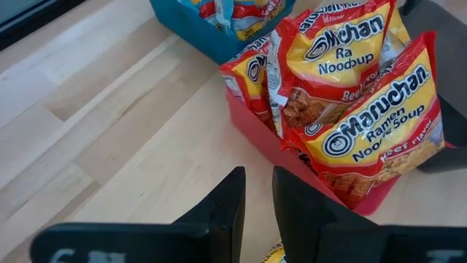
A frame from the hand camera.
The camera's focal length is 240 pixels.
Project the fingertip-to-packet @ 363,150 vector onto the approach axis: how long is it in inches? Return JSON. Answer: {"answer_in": 2.8}
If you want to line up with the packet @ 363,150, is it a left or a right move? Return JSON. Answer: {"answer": "right"}
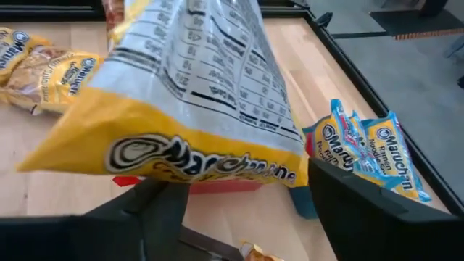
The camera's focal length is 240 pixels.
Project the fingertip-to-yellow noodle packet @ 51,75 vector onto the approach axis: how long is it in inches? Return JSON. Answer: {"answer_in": 10.1}
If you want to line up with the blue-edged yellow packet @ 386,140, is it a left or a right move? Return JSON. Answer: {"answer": "right"}
